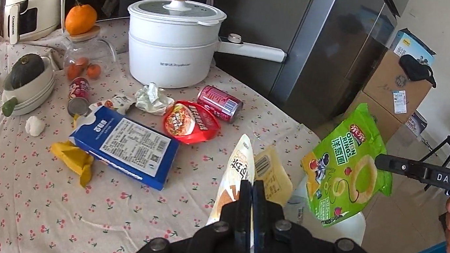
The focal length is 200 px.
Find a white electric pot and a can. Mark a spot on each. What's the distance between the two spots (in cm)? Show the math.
White electric pot: at (173, 35), depth ≈ 33.2 cm
Can: at (222, 104), depth ≈ 39.0 cm
Offset in the image plane ≈ 16.1 cm
Depth offset = 39.0 - 33.2 = 5.8 cm
Total distance = √(offset in the image plane² + depth offset²) = √(16.1² + 5.8²) = 17.1 cm
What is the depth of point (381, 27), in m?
0.739
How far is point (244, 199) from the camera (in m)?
0.100
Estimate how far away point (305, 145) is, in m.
0.439
